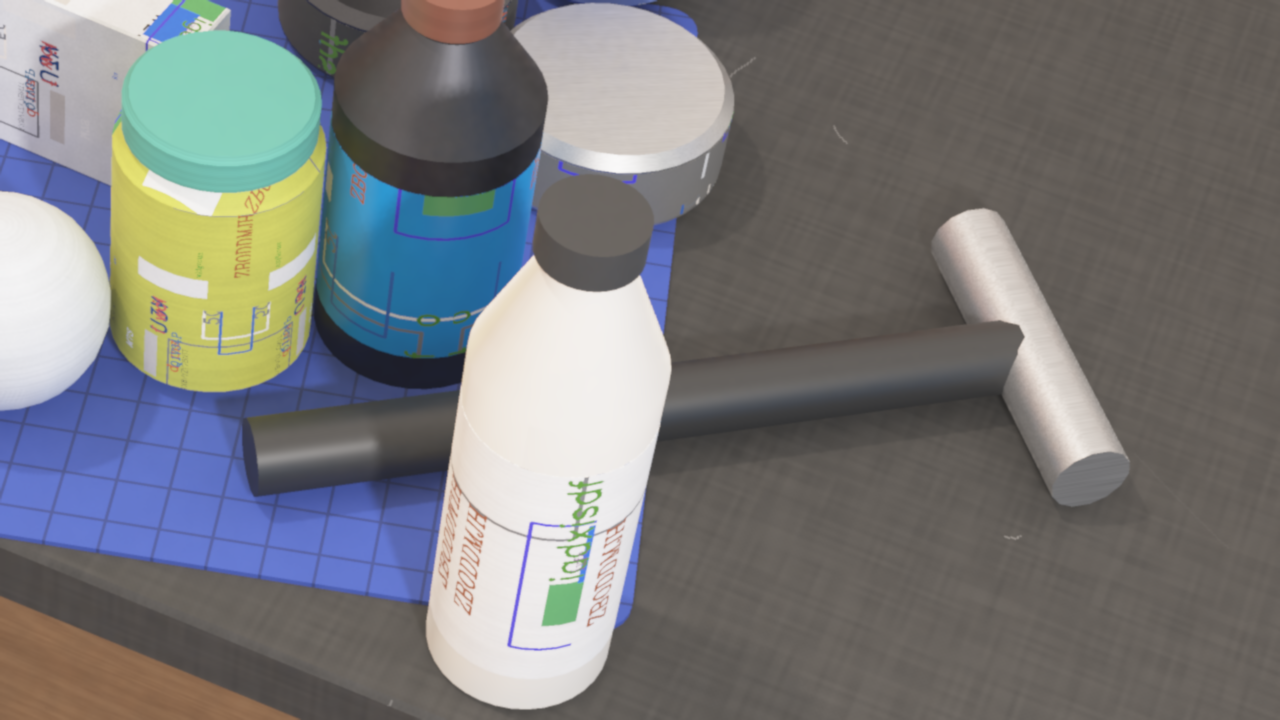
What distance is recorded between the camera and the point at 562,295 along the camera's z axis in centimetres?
75.3

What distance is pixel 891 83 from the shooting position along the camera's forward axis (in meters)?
1.07

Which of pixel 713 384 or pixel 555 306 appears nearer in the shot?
pixel 555 306

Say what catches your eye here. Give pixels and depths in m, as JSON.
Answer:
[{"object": "can", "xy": [629, 103], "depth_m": 0.992}, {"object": "bottle", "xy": [551, 455], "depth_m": 0.775}]

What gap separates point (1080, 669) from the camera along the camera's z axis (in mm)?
902

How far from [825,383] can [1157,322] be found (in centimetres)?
14.3

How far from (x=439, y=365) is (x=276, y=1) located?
0.629ft

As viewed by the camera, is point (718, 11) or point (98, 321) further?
point (718, 11)

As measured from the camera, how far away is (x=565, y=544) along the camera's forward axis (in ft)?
2.63

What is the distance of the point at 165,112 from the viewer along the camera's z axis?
0.86m

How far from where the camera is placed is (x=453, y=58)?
85.7 cm

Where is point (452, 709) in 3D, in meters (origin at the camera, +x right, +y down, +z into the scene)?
(-0.055, 0.103, 0.857)

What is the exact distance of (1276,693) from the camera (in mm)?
906

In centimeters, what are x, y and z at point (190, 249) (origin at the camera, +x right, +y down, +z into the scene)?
(-13.4, -3.3, 87.0)

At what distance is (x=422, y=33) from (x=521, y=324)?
0.13 metres

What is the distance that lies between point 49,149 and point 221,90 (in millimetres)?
135

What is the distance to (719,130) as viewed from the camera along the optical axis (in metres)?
0.99
